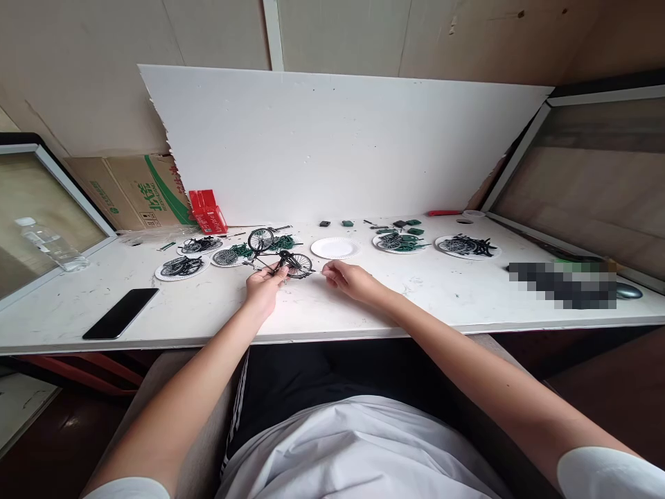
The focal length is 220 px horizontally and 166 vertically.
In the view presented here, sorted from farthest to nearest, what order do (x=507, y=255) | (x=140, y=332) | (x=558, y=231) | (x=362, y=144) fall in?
1. (x=362, y=144)
2. (x=558, y=231)
3. (x=507, y=255)
4. (x=140, y=332)

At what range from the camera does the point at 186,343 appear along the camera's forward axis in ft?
1.27

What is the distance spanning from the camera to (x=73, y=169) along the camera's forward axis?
0.60 m

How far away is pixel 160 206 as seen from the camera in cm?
72.5

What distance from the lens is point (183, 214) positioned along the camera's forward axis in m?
0.75

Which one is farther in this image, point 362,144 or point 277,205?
point 362,144

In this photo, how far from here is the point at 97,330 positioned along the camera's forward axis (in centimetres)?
36.8

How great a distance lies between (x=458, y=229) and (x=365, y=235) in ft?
1.05

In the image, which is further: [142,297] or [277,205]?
[277,205]

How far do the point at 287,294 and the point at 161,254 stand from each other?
515mm

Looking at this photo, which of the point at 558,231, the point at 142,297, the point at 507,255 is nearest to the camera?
the point at 142,297

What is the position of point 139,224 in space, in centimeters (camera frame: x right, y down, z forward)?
(-79.0, -13.7, 77.3)

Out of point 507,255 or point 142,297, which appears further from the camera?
point 507,255

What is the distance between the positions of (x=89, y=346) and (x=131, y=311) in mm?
102

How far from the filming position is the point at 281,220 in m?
0.86

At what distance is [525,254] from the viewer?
693mm

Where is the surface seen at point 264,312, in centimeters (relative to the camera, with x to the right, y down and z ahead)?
(-12.8, 15.8, 39.4)

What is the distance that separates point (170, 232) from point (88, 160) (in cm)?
40.4

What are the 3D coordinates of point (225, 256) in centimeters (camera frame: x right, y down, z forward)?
(-32.2, 3.0, 61.1)

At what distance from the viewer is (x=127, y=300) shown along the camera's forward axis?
45.2cm

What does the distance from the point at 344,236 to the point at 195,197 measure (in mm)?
545

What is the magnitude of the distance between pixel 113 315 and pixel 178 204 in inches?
21.01

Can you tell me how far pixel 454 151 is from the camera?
4.430ft
